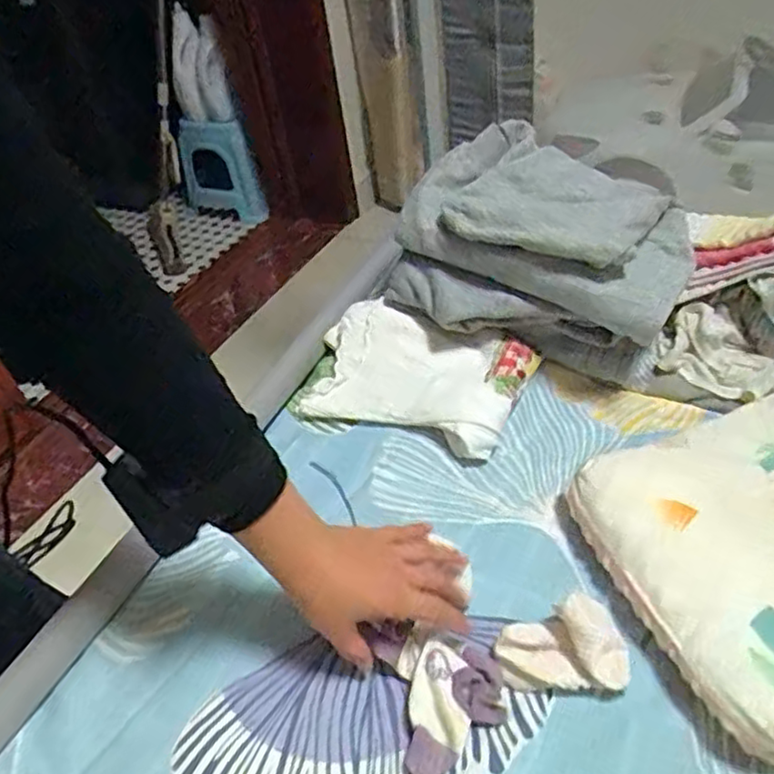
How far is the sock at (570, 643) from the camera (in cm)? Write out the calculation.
Edge pixels: (493, 649), (628, 649)
Real size ≈ 10.0 cm
Size in pixels = 628 − 493 = 135 px
Focal length ≈ 660 px
Distance from the camera = focal length × real size ÷ size in pixels = 660 × 10.0 ÷ 135 = 48.9 cm
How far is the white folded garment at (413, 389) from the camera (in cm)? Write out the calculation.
Edge pixels: (325, 335), (519, 397)
Real size ≈ 21.1 cm
Size in pixels = √((519 − 325)² + (397 − 335)²) = 204 px
Distance from the camera = focal length × real size ÷ size in pixels = 660 × 21.1 ÷ 204 = 68.3 cm
